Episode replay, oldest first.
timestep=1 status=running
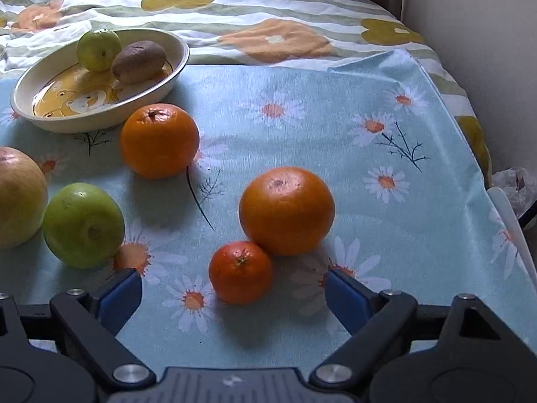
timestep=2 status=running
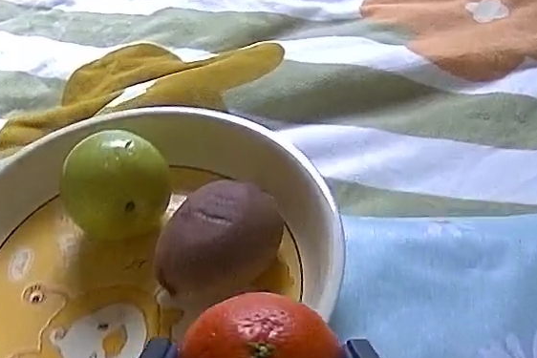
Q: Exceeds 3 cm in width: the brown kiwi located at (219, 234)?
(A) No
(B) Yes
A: B
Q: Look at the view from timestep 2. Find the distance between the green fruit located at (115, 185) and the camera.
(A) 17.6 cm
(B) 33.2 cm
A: B
